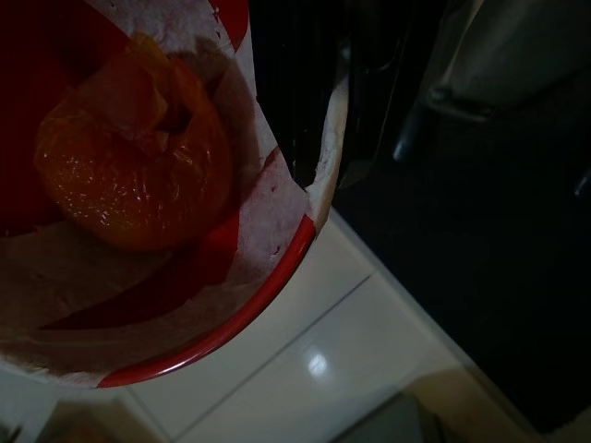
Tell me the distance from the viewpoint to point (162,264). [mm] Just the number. 182
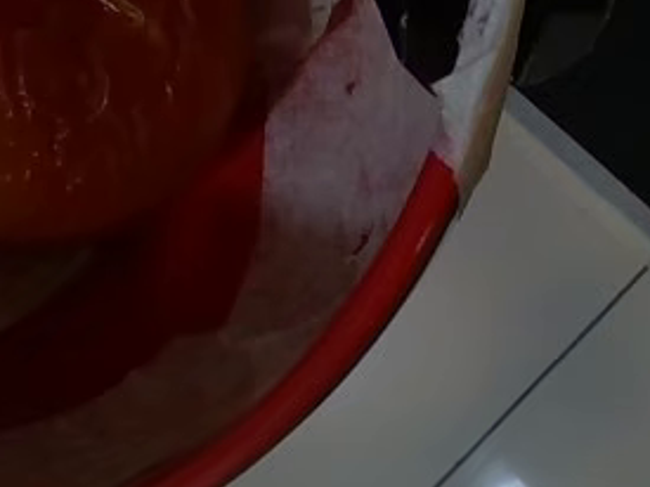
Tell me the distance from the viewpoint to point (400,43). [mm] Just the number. 78
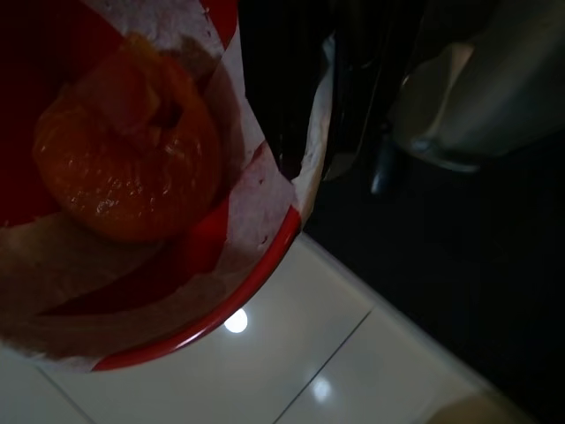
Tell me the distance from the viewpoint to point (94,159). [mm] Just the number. 169
